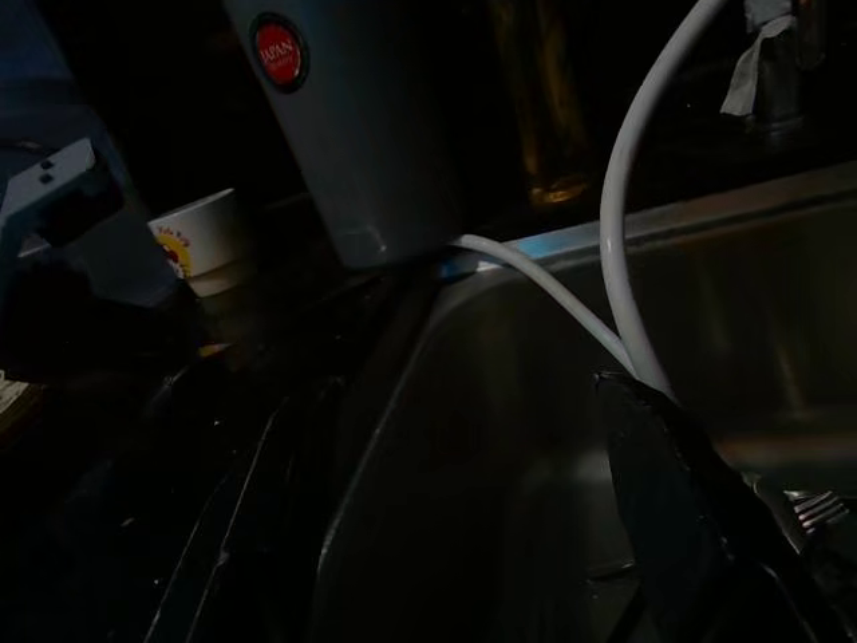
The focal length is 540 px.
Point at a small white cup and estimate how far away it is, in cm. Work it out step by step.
Location: (204, 240)
Endpoints: (190, 203), (224, 289)
Size in pixels = √((224 − 190)² + (289 − 203)²) = 92 px
Physical size ≈ 8.2 cm
Depth = focal length × physical size / size in pixels = 540 × 8.2 / 92 = 48.1 cm
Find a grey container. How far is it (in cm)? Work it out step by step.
Location: (362, 121)
Endpoints: (290, 143), (428, 81)
Size in pixels = √((428 − 290)² + (143 − 81)²) = 151 px
Physical size ≈ 10.8 cm
Depth = focal length × physical size / size in pixels = 540 × 10.8 / 151 = 38.6 cm
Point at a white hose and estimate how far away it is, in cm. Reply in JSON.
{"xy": [472, 241], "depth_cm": 41.6}
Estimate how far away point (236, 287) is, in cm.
50.7
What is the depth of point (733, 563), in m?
0.063
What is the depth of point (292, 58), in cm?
34.4
